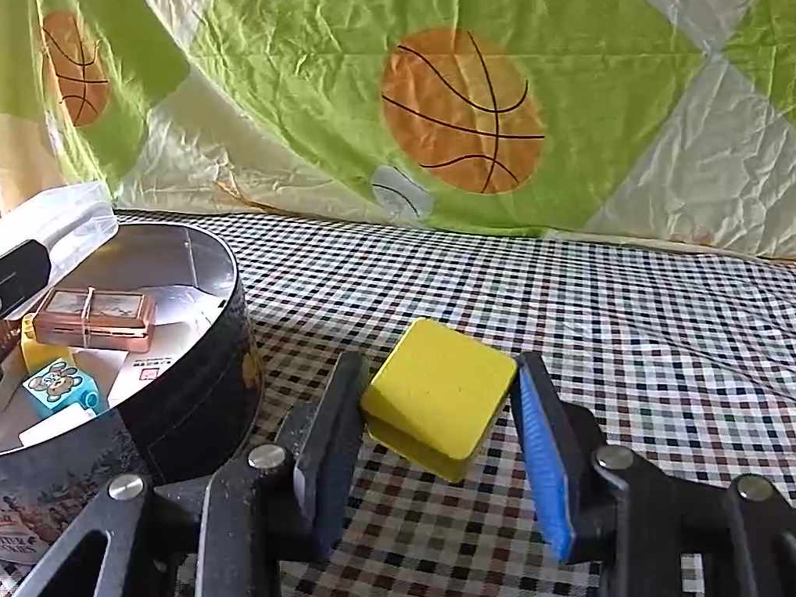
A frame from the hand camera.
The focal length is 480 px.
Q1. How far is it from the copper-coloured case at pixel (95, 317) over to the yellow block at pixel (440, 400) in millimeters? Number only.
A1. 219

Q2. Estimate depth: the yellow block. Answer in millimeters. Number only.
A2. 105

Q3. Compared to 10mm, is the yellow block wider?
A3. yes

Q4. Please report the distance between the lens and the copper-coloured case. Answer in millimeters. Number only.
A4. 214

